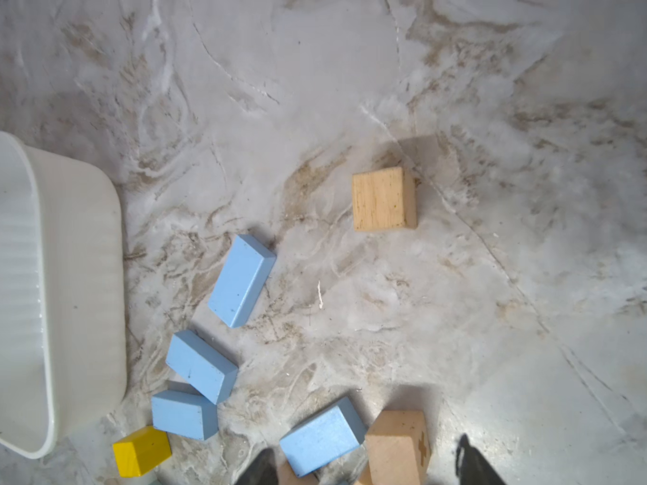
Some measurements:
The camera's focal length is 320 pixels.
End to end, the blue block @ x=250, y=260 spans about 2.5 in.
